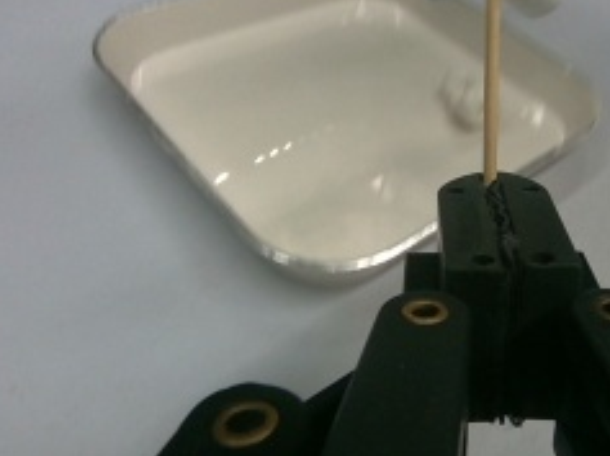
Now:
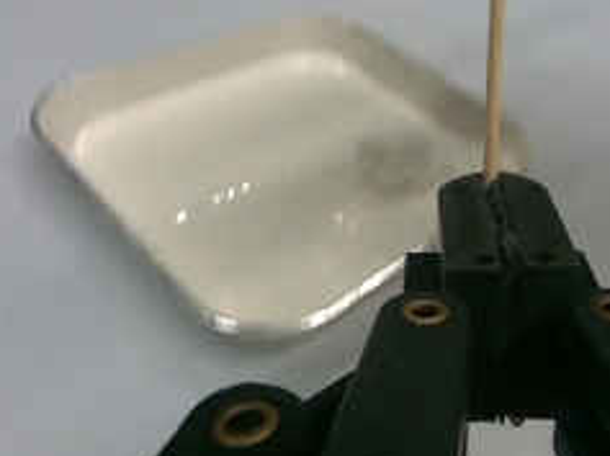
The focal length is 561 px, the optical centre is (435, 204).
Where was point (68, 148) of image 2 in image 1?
[129, 82]
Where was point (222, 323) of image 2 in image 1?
[290, 256]
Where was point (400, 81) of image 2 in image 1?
[462, 29]
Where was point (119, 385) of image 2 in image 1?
[185, 314]
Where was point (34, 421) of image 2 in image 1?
[103, 343]
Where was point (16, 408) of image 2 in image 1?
[86, 330]
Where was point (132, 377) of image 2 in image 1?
[197, 307]
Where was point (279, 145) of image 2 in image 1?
[339, 88]
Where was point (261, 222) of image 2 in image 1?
[323, 163]
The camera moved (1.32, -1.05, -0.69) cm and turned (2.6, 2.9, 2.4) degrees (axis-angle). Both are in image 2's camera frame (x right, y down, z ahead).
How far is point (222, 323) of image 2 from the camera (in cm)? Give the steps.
Match in image 1: (290, 256)
Lens distortion: small
Without the rotation = (290, 256) rotated by (-2.6, -2.9, -2.4) degrees = (261, 290)
Disparity in x = 261 - 222 = 39 px
Pixels from centre = 261 - 435 = -174 px
Depth = (focal length · move right - pixels from centre · move ahead) / disparity = (561 · 1.32 - (-174) · (-0.69)) / 39 = (740.52 - 120.06) / 39 = 620.46 / 39 = 15.9 cm
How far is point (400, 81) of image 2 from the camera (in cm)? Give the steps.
Match in image 1: (462, 29)
Lens distortion: small
Without the rotation = (462, 29) rotated by (-2.6, -2.9, -2.4) degrees = (427, 56)
Disparity in x = 427 - 400 = 27 px
Pixels from centre = 427 - 435 = -8 px
Depth = (focal length · move right - pixels from centre · move ahead) / disparity = (561 · 1.32 - (-8) · (-0.69)) / 27 = (740.52 - 5.52) / 27 = 735 / 27 = 27.2 cm
